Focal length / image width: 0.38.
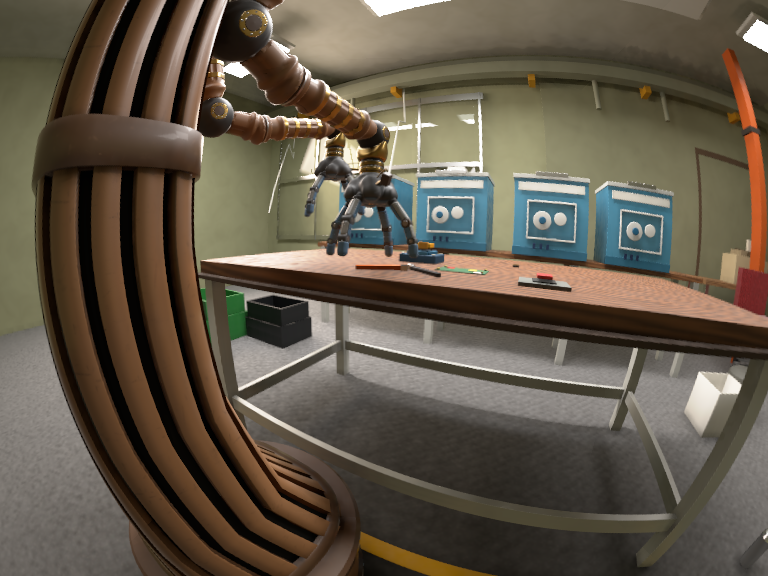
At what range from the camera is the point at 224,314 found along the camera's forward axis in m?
1.00

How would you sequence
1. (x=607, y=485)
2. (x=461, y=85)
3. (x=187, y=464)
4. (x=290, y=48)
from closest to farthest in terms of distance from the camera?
(x=187, y=464) → (x=607, y=485) → (x=290, y=48) → (x=461, y=85)

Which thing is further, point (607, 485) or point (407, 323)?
point (407, 323)

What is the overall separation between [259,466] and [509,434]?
1.23 meters

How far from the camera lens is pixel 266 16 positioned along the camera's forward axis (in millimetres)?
267

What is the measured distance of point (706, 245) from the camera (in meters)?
1.93

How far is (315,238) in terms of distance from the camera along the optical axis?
4536 mm

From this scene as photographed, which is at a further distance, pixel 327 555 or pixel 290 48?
pixel 290 48

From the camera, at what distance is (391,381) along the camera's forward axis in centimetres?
175.5

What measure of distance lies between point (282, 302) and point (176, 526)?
2442 millimetres

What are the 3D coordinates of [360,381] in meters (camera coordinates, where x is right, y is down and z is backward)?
(-0.145, 0.578, -1.742)

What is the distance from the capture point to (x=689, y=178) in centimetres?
192.2

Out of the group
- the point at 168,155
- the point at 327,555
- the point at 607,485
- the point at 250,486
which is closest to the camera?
the point at 168,155

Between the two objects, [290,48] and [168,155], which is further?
[290,48]

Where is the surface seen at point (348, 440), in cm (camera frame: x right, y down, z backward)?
(-15.9, 68.3, -118.3)

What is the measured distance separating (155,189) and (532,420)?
1.66 meters

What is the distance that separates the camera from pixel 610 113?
7.520 ft

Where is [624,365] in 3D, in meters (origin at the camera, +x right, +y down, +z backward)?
(1.964, 0.633, -1.763)

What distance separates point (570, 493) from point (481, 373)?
2.488ft

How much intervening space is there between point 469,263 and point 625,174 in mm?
3068

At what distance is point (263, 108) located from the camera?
178.62 inches

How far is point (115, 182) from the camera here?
0.17 meters

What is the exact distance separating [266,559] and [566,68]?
4165 mm
